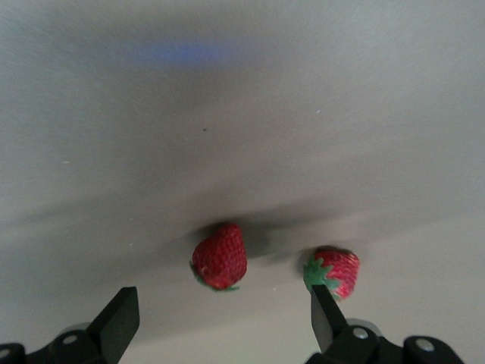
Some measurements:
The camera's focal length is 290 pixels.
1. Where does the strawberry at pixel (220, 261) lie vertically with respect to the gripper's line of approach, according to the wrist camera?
Up 1.4 cm.
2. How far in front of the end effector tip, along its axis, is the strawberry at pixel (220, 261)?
About 0.6 cm.
